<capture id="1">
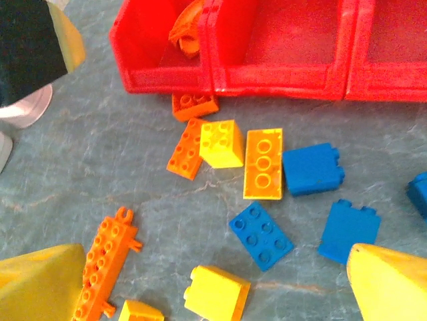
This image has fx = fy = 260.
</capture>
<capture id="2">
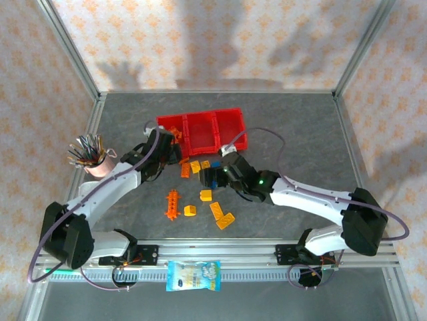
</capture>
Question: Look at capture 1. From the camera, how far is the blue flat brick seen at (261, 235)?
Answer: About 211 mm.

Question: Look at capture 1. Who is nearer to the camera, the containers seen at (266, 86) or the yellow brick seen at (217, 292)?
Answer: The yellow brick.

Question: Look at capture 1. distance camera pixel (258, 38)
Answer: Pixel (258, 38) sits about 306 mm away.

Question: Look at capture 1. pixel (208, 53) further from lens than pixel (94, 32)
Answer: no

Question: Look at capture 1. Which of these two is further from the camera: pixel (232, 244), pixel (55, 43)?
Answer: The farther one is pixel (232, 244).

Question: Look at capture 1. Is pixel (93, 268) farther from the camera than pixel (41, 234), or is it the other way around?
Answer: Pixel (41, 234) is deeper.

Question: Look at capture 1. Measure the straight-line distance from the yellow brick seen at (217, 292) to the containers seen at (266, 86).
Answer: I get 179 mm.

